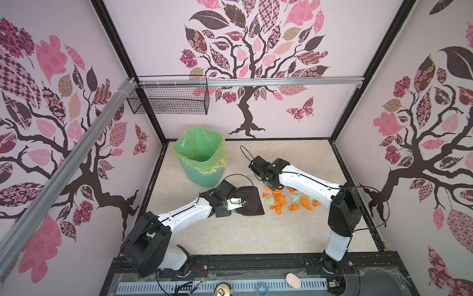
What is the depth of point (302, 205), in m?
0.924
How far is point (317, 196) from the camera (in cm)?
51.9
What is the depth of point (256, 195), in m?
0.977
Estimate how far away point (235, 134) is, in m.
1.242
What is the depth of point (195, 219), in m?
0.555
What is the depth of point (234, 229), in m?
0.861
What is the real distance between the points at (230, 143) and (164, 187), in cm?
50.4
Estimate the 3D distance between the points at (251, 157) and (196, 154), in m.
0.344
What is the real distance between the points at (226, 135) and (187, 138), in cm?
40.0
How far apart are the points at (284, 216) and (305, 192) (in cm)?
39.4
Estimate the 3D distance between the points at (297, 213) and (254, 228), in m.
0.233
